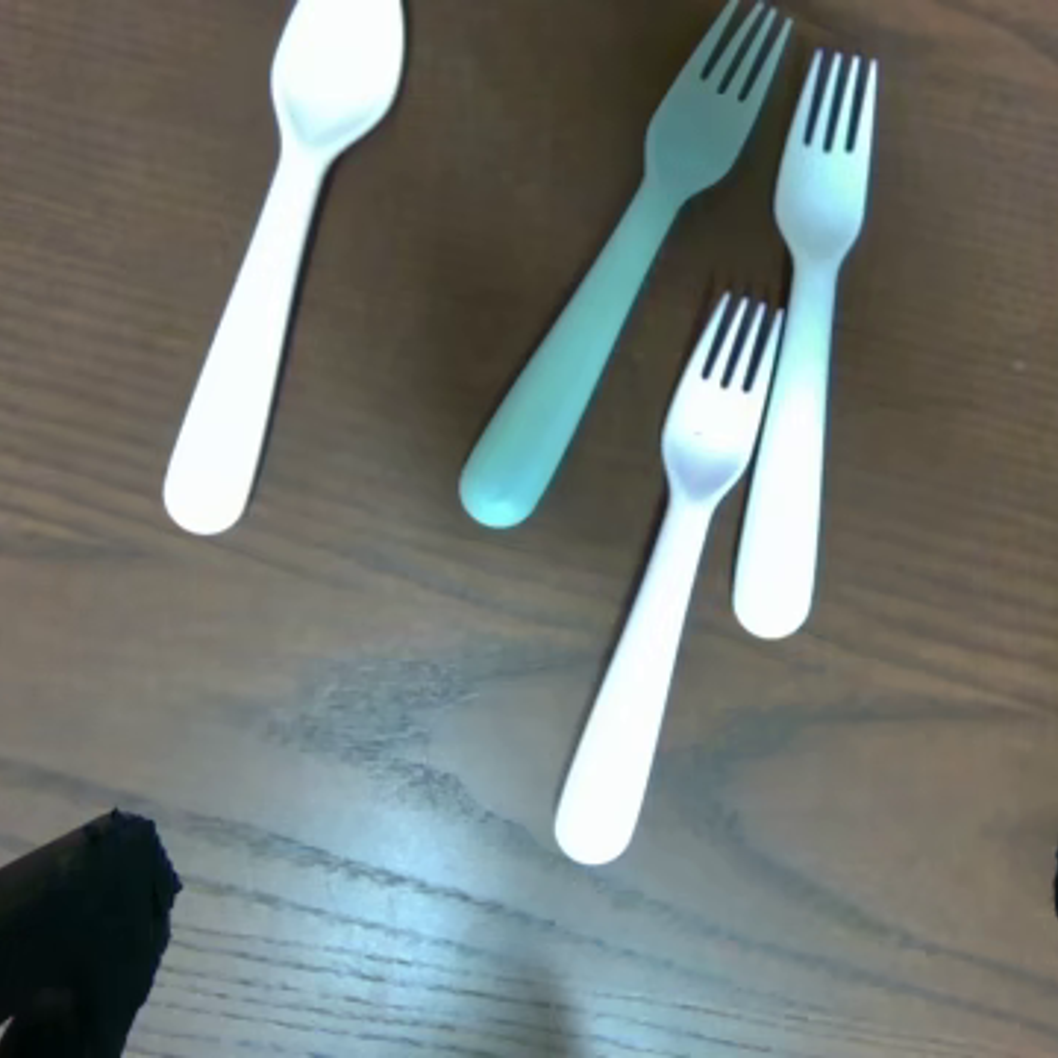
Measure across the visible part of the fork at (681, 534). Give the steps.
Actual size ≈ 16.3 cm
Endpoints: (589, 862), (747, 302)
Size in pixels = √((747 - 589)² + (862 - 302)²) = 582 px
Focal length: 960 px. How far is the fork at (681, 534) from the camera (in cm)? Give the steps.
Distance from the camera = focal length × actual size / size in pixels = 960 × 16.3 / 582 = 26.9 cm
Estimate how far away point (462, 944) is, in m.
0.267
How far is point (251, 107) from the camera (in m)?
0.262
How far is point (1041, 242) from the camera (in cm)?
27.8
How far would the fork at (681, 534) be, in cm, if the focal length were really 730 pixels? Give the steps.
Distance from the camera = focal length × actual size / size in pixels = 730 × 16.3 / 582 = 20.4 cm
